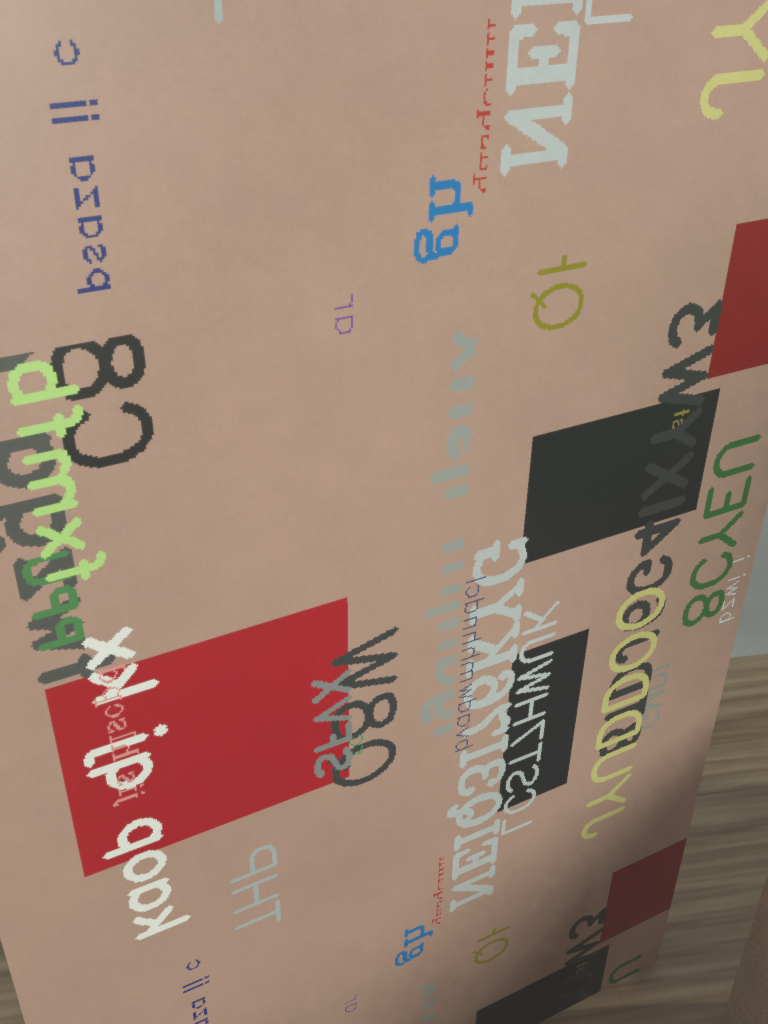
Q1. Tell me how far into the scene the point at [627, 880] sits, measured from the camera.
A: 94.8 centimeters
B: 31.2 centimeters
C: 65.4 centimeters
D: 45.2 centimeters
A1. B: 31.2 centimeters

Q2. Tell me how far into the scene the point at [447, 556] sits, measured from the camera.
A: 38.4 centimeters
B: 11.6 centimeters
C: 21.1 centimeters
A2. C: 21.1 centimeters

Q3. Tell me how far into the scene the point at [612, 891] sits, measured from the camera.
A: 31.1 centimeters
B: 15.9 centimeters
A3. A: 31.1 centimeters

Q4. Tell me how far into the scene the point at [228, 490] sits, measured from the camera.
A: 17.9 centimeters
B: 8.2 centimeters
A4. A: 17.9 centimeters

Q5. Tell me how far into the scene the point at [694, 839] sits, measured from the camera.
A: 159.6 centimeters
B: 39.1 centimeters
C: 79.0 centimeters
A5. B: 39.1 centimeters

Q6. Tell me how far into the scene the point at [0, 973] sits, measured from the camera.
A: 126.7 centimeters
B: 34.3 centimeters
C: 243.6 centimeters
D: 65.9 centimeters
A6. B: 34.3 centimeters

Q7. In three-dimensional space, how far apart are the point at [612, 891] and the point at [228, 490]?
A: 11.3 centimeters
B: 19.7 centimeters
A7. B: 19.7 centimeters

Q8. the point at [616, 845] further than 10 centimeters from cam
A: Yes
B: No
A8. A: Yes

